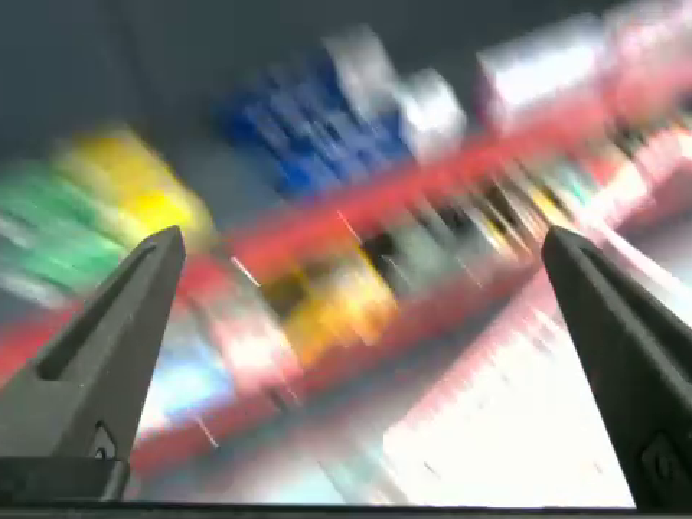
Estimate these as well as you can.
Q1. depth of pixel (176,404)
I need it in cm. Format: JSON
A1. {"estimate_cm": 77.7}

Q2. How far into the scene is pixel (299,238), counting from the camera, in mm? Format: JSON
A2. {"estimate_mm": 533}

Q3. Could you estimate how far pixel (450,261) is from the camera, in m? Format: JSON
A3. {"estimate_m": 0.963}

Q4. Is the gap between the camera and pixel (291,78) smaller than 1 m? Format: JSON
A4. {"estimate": true}

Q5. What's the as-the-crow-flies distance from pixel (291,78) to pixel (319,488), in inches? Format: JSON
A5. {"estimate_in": 39.7}

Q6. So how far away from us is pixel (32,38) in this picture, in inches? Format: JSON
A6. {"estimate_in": 20.9}

